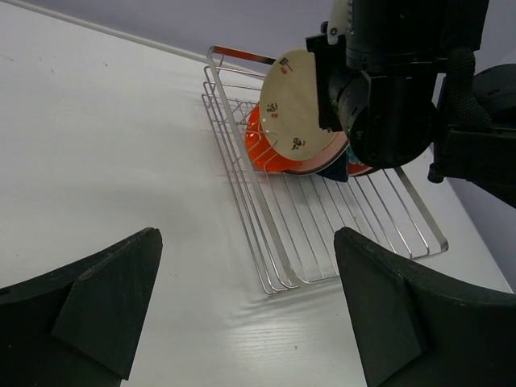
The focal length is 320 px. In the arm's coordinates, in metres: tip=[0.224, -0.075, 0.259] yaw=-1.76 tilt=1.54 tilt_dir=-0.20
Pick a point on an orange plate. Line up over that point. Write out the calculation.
Orange plate: pixel (264, 156)
Spot straight below the gripper: (155, 346)
Gap right in the image ≈ 0.115 m
Gap up in the image ≈ 0.297 m
Image right, in the arm's axes = (cos(yaw), sin(yaw)) = (cos(-1.76), sin(-1.76)) = (-0.188, -0.982)
Image up, in the arm's axes = (-sin(yaw), cos(yaw)) = (0.982, -0.188)
Move = gap right · image right + gap up · image up = 0.115 · (-0.188, -0.982) + 0.297 · (0.982, -0.188) = (0.270, -0.169) m
Goal = tip + move = (0.224, -0.075) + (0.270, -0.169) = (0.494, -0.244) m
Length of the move = √(0.270² + (-0.169)²) = 0.319 m
Lined up before the move (within 0.02 m)? 0.319 ≥ 0.02, so no
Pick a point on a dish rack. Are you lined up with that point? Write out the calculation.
Dish rack: pixel (293, 214)
Spot straight below the gripper: (155, 346)
Gap right in the image ≈ 0.184 m
Gap up in the image ≈ 0.221 m
Image right, in the arm's axes = (cos(yaw), sin(yaw)) = (cos(-1.76), sin(-1.76)) = (-0.188, -0.982)
Image up, in the arm's axes = (-sin(yaw), cos(yaw)) = (0.982, -0.188)
Move = gap right · image right + gap up · image up = 0.184 · (-0.188, -0.982) + 0.221 · (0.982, -0.188) = (0.182, -0.222) m
Goal = tip + move = (0.224, -0.075) + (0.182, -0.222) = (0.406, -0.297) m
Length of the move = √(0.182² + (-0.222)²) = 0.287 m
Lined up (within 0.02 m)? 0.287 ≥ 0.02, so no
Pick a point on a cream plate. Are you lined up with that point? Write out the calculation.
Cream plate: pixel (289, 114)
Spot straight below the gripper: (155, 346)
Gap right in the image ≈ 0.120 m
Gap up in the image ≈ 0.318 m
Image right, in the arm's axes = (cos(yaw), sin(yaw)) = (cos(-1.76), sin(-1.76)) = (-0.188, -0.982)
Image up, in the arm's axes = (-sin(yaw), cos(yaw)) = (0.982, -0.188)
Move = gap right · image right + gap up · image up = 0.120 · (-0.188, -0.982) + 0.318 · (0.982, -0.188) = (0.290, -0.178) m
Goal = tip + move = (0.224, -0.075) + (0.290, -0.178) = (0.514, -0.253) m
Length of the move = √(0.290² + (-0.178)²) = 0.340 m
Lined up (within 0.02 m)? 0.340 ≥ 0.02, so no
